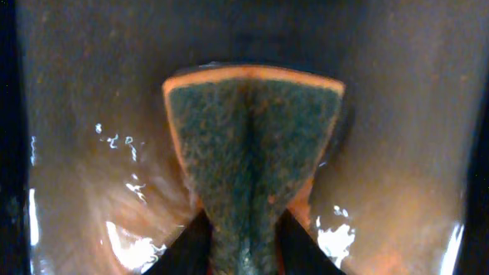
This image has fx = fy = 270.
Lining up the fingers on the green-and-orange sponge at x=254, y=143 means moving them 0.00 metres right and 0.03 metres up.
